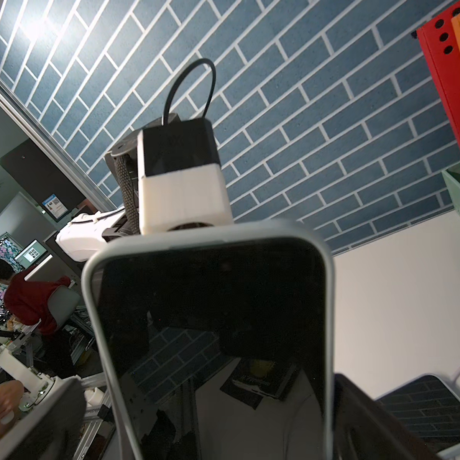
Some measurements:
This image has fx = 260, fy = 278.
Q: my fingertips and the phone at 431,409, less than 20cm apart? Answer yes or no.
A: no
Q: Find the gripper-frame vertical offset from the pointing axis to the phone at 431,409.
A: 21.1cm down
